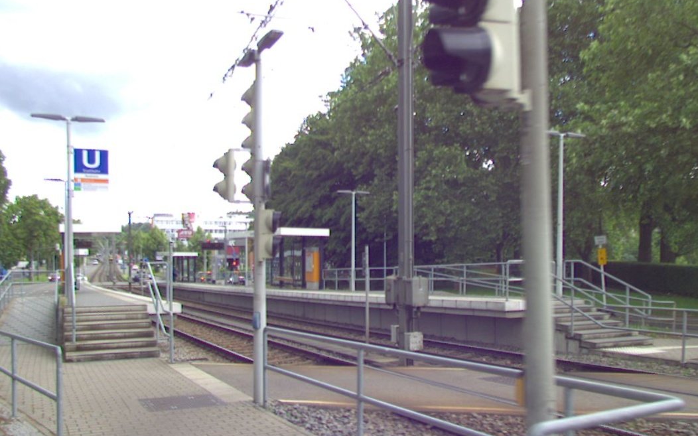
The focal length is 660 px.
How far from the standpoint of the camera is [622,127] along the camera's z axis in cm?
1971

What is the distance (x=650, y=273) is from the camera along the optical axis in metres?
45.7

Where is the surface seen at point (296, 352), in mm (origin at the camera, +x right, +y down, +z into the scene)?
(-1141, 2845, 14237)

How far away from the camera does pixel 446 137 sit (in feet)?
145

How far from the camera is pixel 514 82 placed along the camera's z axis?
3.02 m

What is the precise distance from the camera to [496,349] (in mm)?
13765

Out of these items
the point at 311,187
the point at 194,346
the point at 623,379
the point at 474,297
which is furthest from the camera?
the point at 311,187

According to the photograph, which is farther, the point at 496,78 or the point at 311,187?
the point at 311,187

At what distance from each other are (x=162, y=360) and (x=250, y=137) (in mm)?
5586

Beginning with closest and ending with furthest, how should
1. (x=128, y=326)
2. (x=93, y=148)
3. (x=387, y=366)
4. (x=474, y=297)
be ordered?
(x=387, y=366)
(x=128, y=326)
(x=93, y=148)
(x=474, y=297)

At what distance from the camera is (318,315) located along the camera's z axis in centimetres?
2651

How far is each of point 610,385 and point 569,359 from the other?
10.7 feet

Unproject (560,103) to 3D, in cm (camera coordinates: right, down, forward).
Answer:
(92, -48, 291)

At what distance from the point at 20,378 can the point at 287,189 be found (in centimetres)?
5358

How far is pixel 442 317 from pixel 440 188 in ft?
72.5

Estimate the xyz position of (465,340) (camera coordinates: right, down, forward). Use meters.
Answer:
(3.06, 3.13, 17.26)

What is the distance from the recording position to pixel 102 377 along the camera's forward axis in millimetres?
9682

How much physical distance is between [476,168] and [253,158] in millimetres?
39829

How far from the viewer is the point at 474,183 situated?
41.0m

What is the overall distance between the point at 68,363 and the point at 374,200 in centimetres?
3335

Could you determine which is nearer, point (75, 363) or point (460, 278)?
point (75, 363)

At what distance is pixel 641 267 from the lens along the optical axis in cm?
4722

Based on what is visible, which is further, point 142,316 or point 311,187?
point 311,187
